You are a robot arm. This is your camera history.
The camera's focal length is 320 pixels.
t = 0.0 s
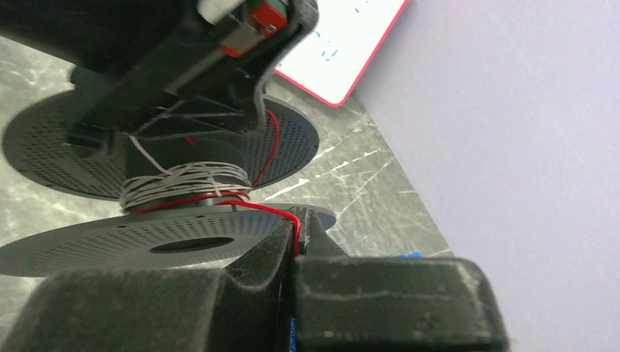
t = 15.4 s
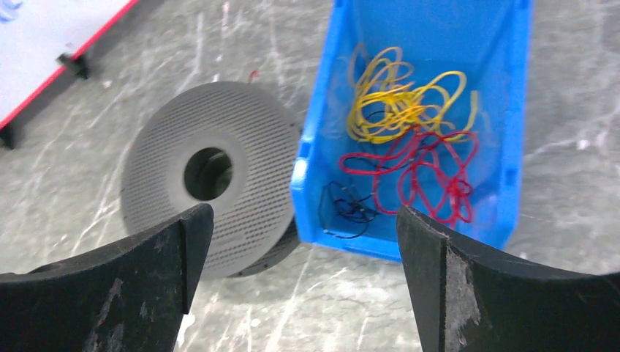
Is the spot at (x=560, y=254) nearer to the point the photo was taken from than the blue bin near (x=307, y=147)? No
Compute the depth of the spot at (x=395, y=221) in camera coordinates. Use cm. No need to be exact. 32 centimetres
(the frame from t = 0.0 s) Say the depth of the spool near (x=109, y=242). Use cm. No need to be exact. 16 centimetres
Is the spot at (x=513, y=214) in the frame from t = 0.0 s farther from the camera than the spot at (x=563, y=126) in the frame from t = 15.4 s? Yes
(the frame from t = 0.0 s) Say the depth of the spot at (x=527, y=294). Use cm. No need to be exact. 63 centimetres
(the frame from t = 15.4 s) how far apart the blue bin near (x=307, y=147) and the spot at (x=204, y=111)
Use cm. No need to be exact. 14 centimetres
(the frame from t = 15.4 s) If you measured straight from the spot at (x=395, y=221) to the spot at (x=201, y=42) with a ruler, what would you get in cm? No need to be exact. 35 centimetres
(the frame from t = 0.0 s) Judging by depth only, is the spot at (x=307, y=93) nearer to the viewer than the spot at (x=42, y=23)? No
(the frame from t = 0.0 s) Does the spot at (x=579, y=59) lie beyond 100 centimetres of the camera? No
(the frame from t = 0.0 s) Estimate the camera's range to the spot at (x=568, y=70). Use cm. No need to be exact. 50 centimetres
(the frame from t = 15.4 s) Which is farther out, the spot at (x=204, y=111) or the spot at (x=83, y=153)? The spot at (x=83, y=153)
